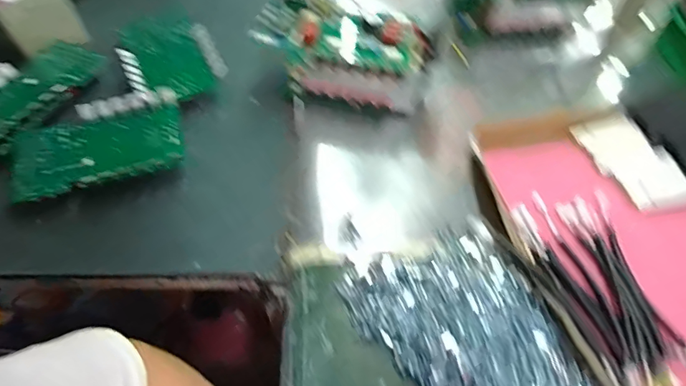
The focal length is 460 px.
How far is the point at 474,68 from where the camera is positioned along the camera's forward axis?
2.670 ft

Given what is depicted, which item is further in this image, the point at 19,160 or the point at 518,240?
the point at 19,160

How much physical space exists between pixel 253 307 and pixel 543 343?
0.608 meters

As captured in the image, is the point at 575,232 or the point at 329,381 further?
the point at 575,232

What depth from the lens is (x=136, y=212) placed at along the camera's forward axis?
62.4 centimetres

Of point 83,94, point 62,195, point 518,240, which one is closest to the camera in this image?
point 518,240

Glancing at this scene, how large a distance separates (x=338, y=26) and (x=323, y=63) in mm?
70

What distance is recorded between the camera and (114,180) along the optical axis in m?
0.617

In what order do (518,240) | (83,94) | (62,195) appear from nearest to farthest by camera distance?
(518,240) < (62,195) < (83,94)

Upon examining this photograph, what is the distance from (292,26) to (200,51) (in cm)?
19.8

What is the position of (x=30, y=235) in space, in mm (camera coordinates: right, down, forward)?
(-419, 57, 600)

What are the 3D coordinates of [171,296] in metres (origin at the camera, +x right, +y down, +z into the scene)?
(-0.354, 0.213, 0.940)

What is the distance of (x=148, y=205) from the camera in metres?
0.627

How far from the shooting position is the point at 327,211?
0.749m

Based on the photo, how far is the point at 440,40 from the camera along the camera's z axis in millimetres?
700

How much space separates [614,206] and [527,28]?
35.3 cm

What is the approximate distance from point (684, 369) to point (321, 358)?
0.367 m

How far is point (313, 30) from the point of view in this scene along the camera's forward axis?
0.680 m

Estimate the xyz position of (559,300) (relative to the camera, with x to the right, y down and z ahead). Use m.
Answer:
(0.222, 0.110, 0.495)

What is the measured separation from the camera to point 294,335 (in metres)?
0.538

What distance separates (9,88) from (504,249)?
81.1 cm

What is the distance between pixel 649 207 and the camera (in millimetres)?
614

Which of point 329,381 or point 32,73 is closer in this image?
point 329,381
